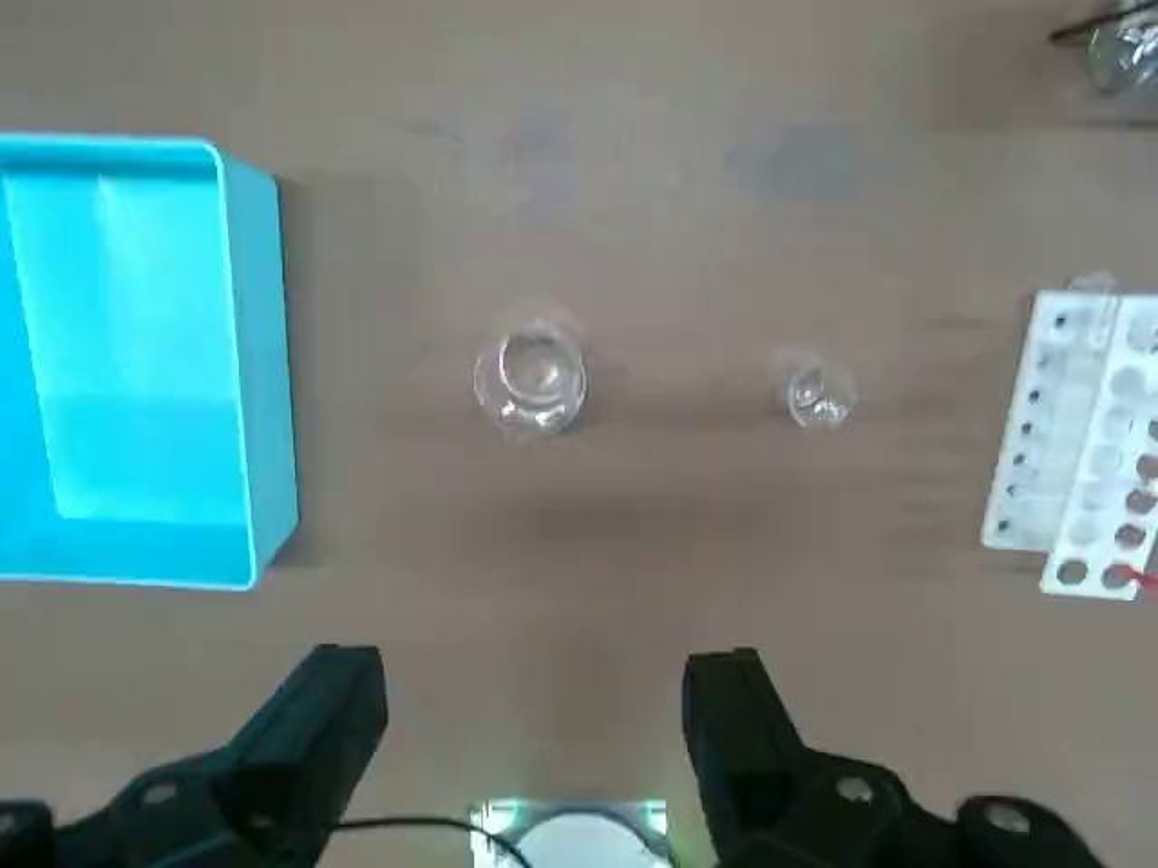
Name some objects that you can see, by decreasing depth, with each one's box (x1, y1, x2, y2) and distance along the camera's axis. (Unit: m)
blue plastic bin: [0, 134, 299, 590]; 0.611 m
small clear glass vial: [474, 316, 588, 439]; 0.588 m

